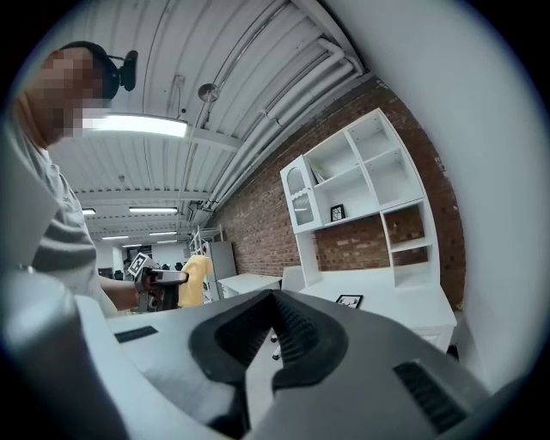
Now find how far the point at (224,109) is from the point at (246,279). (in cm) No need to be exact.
approximately 238 cm

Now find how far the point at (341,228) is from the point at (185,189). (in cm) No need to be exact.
approximately 329 cm

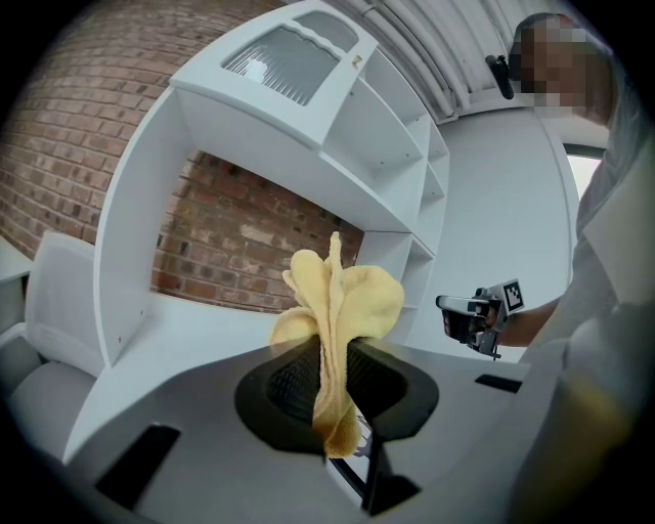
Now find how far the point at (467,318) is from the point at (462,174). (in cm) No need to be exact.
approximately 117 cm

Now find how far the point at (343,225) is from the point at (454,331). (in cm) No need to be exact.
approximately 58 cm

